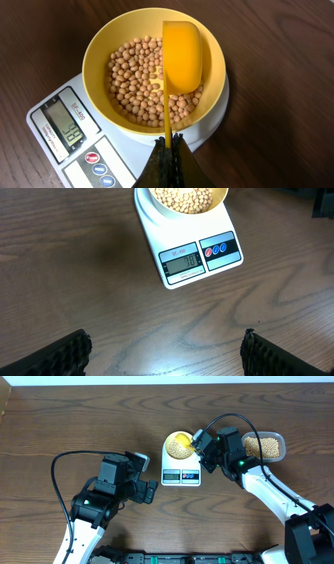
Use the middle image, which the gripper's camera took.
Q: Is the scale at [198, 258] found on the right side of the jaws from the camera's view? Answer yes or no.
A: yes
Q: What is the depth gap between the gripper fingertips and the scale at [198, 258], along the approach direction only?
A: The scale at [198, 258]: 7.9 inches.
